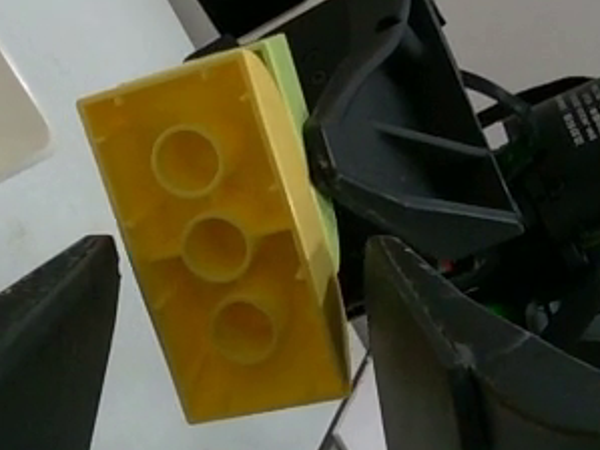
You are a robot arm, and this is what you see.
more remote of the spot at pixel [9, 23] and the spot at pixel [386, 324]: The spot at pixel [9, 23].
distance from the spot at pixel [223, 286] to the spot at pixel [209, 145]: 2.5cm.
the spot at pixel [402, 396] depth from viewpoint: 11.3cm.
